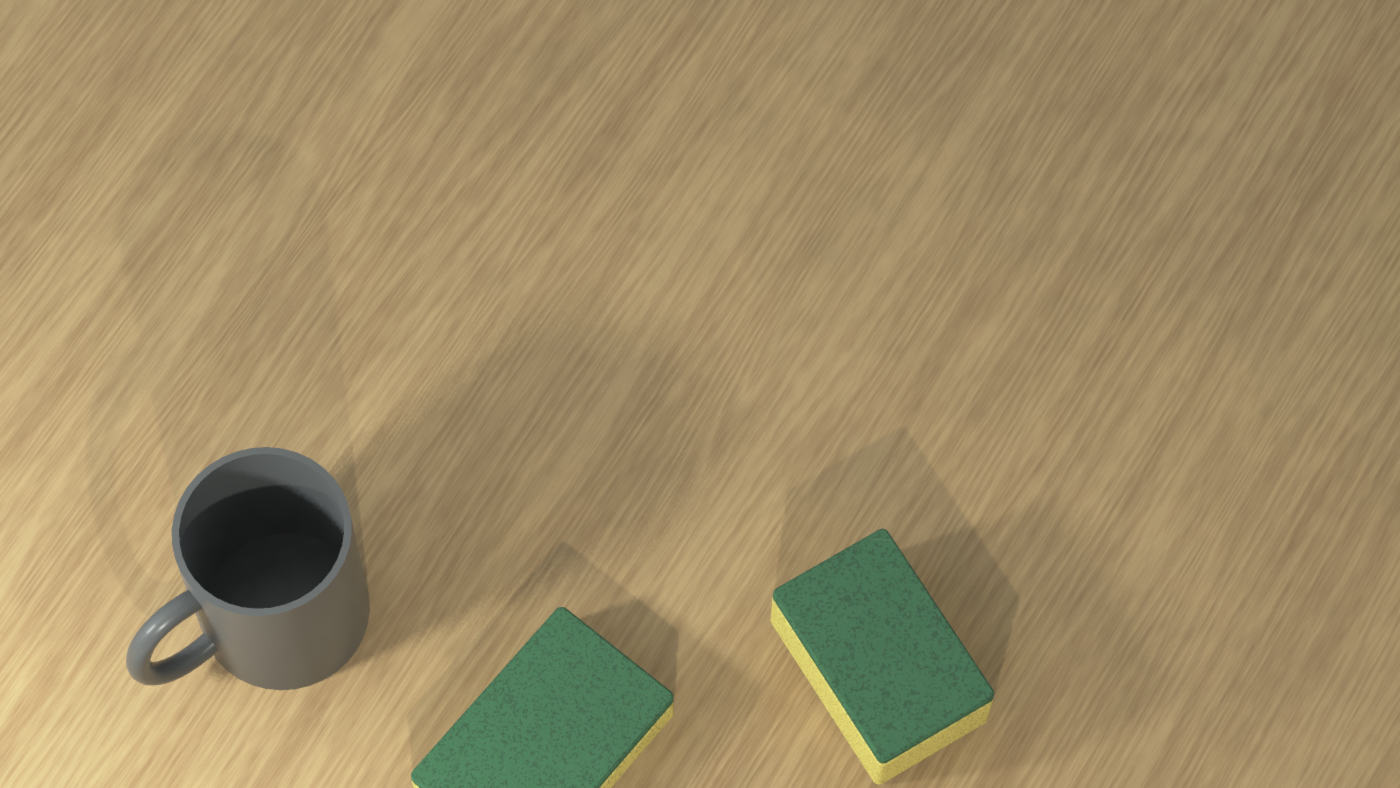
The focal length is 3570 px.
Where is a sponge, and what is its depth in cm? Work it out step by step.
Pixel: (881, 656)
Edges: (821, 562), (941, 748)
Apparent size = sqrt((941 - 821)^2 + (748 - 562)^2) = 221 px
True size: about 9.2 cm
Distance = focal length * true size / apparent size = 3570 * 9.2 / 221 = 148.6 cm
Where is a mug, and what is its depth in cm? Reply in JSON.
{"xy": [259, 559], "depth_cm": 152.7}
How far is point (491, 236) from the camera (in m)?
1.591
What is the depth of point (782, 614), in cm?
149.3
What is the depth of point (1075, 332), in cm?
157.6
